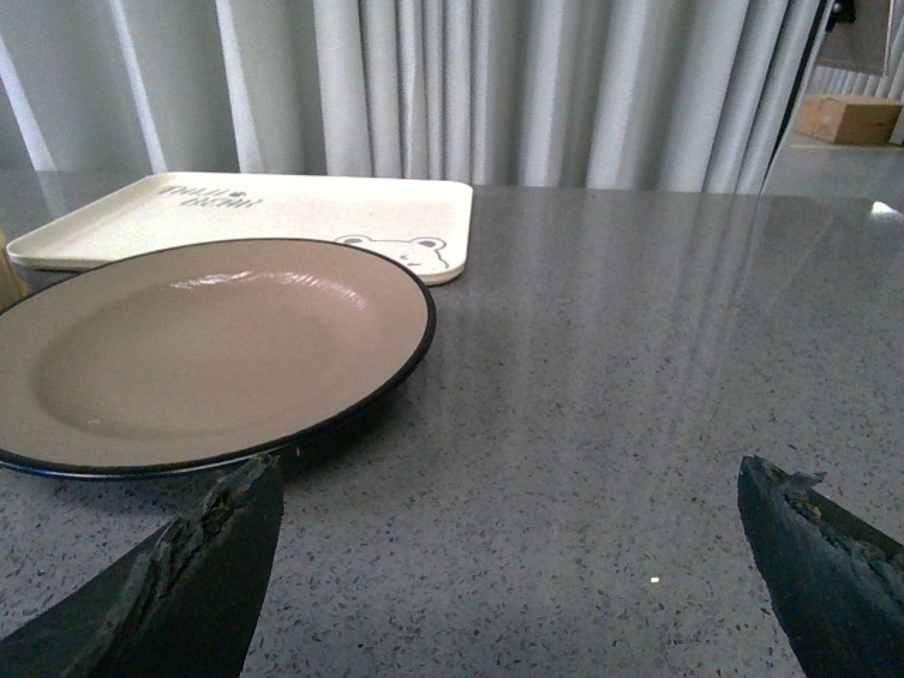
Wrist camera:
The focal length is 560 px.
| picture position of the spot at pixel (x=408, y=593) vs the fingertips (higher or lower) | lower |
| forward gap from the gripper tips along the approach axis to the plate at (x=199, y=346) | 0.206 m |
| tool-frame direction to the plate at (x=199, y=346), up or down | down |
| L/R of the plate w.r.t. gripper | left |
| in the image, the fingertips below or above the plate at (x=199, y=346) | below |
